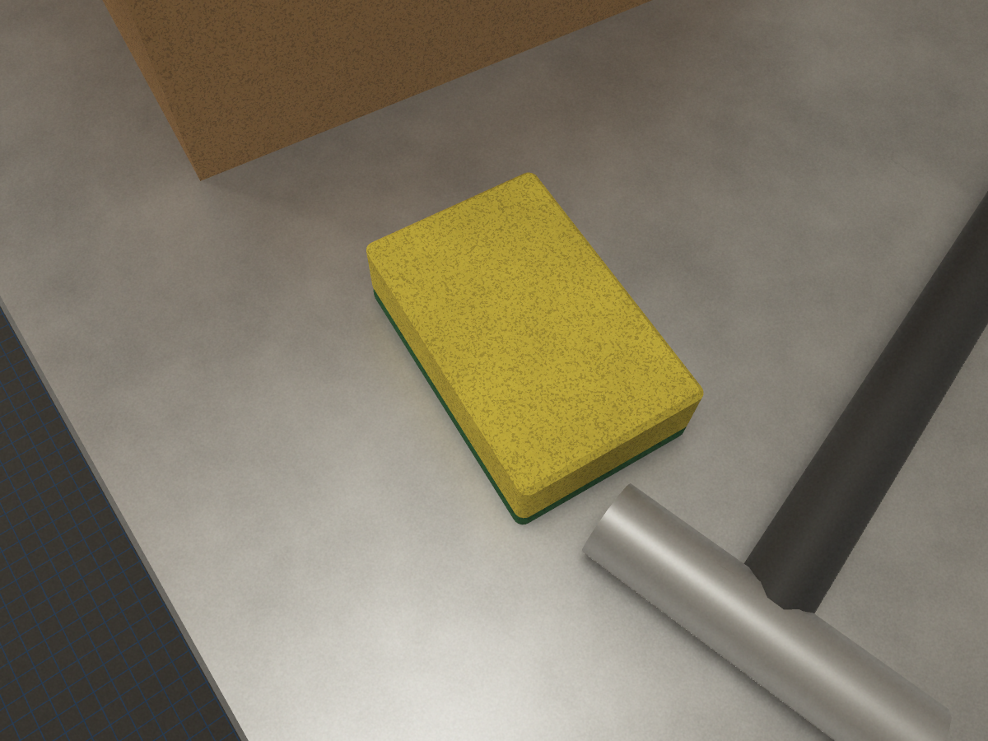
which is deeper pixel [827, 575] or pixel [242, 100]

Pixel [242, 100].

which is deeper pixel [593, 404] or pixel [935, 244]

Pixel [935, 244].

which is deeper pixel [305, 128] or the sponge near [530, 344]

Pixel [305, 128].

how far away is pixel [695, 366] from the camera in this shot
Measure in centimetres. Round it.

Maybe 32 cm.

